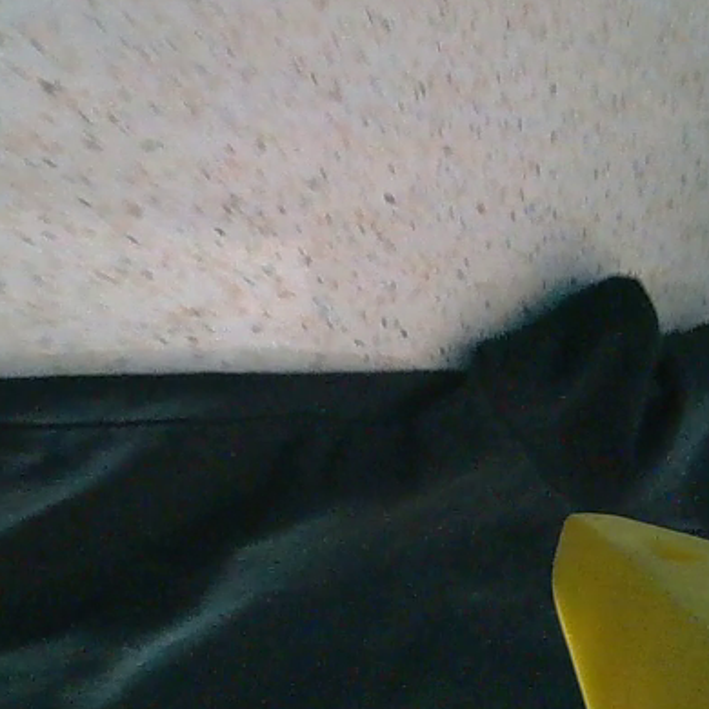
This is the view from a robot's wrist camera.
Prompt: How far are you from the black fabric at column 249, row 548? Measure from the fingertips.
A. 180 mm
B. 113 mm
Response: B

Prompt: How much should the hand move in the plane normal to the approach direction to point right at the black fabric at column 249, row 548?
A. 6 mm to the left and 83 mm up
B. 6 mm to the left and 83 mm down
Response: B

